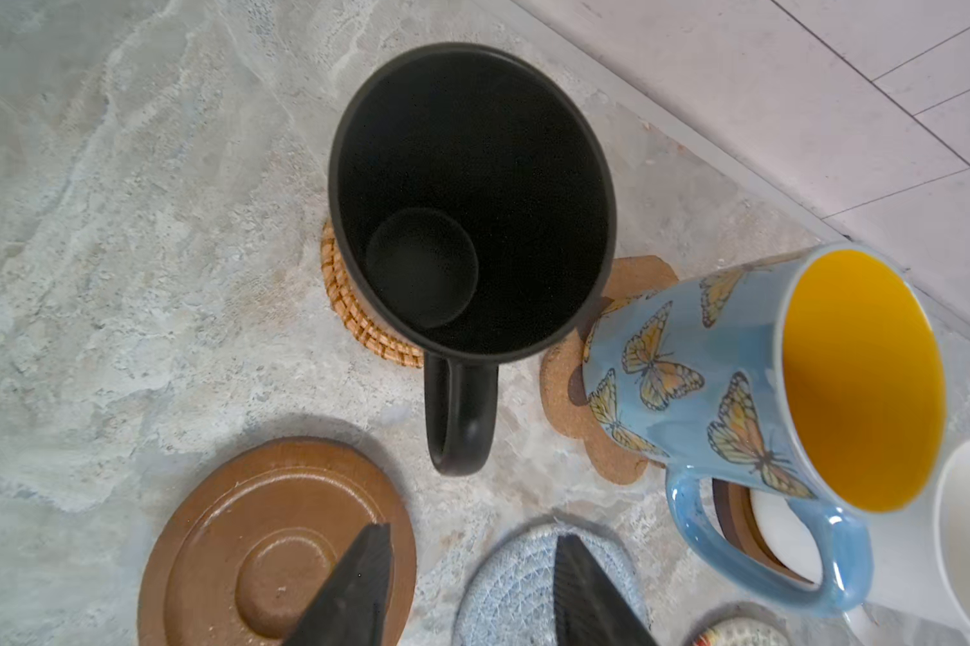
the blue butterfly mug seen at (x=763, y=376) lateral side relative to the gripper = right
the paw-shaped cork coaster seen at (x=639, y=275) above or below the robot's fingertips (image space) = above
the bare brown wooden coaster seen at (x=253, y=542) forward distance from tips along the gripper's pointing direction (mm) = 61
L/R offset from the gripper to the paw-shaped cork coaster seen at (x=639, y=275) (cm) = right by 10.7
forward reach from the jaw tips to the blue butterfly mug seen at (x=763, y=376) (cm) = 4.9
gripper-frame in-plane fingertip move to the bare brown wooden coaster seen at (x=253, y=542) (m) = left by 0.091 and down by 0.082
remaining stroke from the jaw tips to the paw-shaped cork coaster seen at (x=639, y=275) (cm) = 18.0
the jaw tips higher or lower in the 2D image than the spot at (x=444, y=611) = higher
